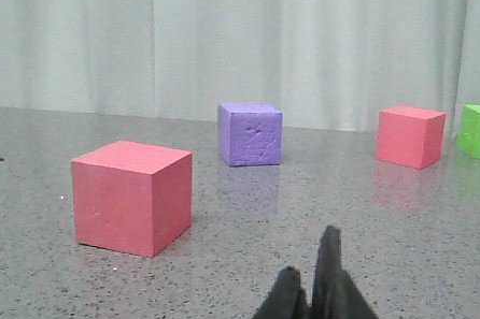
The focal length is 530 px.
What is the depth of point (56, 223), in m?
0.40
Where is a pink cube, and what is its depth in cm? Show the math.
Position in the image: (130, 186)
Endpoints: (74, 197), (191, 199)
Span in pixels = √((191 − 74)² + (199 − 197)²) = 117 px
Physical span ≈ 8.0 cm
Depth = focal length × physical span / span in pixels = 530 × 8.0 / 117 = 36.2 cm
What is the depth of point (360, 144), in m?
0.71
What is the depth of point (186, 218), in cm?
40.6
